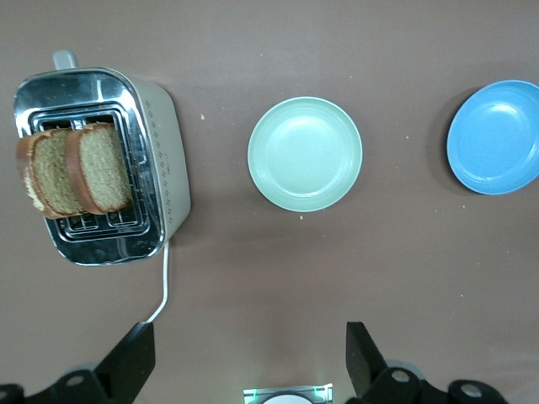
Operator: What up/down adjustment of the end effector, in its own frame, centers it on the toaster slice at x=94, y=159 in mm?
Robot: 97 mm up
Operator: Compute the distance along the gripper's forward axis from the finger tips to the toaster slice at x=94, y=159. Measure in mm.
Robot: approx. 224 mm
Operator: I need to line up with the toaster slice at x=94, y=159. How far sideways in mm?
Robot: 198 mm left
